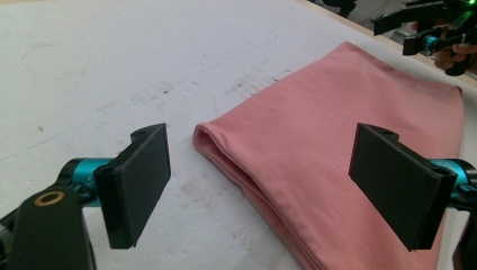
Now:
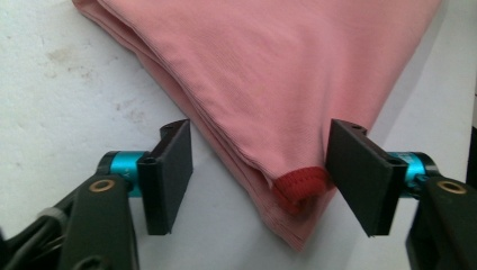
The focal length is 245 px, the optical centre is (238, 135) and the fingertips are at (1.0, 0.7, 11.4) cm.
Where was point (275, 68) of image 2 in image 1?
[349, 202]
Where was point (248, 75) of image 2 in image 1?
[331, 212]
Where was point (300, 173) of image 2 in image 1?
out of view
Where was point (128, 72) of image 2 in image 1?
[236, 202]
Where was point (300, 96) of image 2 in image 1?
[377, 231]
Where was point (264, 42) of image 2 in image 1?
[335, 178]
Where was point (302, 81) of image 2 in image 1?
[374, 216]
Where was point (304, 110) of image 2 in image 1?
[385, 246]
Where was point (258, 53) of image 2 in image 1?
[333, 190]
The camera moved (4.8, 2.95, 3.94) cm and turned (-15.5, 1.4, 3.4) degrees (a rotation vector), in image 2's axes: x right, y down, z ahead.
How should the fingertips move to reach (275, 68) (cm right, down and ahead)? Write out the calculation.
In image 1: (349, 202)
Lens distortion: small
Without the rotation = (349, 202) rotated by (15.5, -1.4, -3.4) degrees = (340, 128)
Parallax in x = 340 − 275 = 65 px
Pixels from centre = 340 − 238 = 102 px
Depth = (focal length × move right − pixels from centre × move ahead) / parallax = (245 × 4.8 − 102 × 3.94) / 65 = (1176 − 401.88) / 65 = 774.12 / 65 = 11.9 cm
Right of the camera = (x − centre x) × depth / focal length = (275 − 238) × 11.9 / 245 = 1.8 cm
Down from the camera = (y − centre y) × depth / focal length = (68 − 135) × 11.9 / 245 = -3.3 cm
From the fingertips = (right, down, depth) − fingertips = (1.8, -3.3, 11.9) − (1.0, 0.7, 11.4) = (0.8, -4.0, 0.5) cm
Between the fingers? no
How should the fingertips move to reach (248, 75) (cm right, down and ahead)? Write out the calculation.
In image 1: (331, 212)
Lens distortion: small
Without the rotation = (331, 212) rotated by (15.5, -1.4, -3.4) degrees = (323, 138)
Parallax in x = 323 − 248 = 75 px
Pixels from centre = 323 − 238 = 85 px
Depth = (focal length × move right − pixels from centre × move ahead) / parallax = (245 × 4.8 − 85 × 3.94) / 75 = (1176 − 334.9) / 75 = 841.1 / 75 = 11.2 cm
Right of the camera = (x − centre x) × depth / focal length = (248 − 238) × 11.2 / 245 = 0.5 cm
Down from the camera = (y − centre y) × depth / focal length = (75 − 135) × 11.2 / 245 = -2.7 cm
From the fingertips = (right, down, depth) − fingertips = (0.5, -2.7, 11.2) − (1.0, 0.7, 11.4) = (-0.5, -3.4, -0.2) cm
Between the fingers? no
